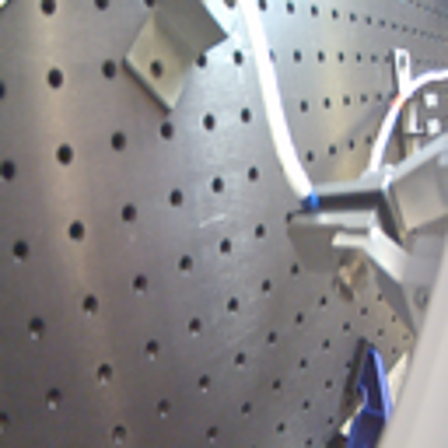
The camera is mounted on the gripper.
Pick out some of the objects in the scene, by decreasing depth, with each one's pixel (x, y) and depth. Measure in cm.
- slotted metal bracket: [400, 57]; 30.6 cm
- blue plastic part: [372, 383]; 26.0 cm
- metal angle bracket: [176, 33]; 16.6 cm

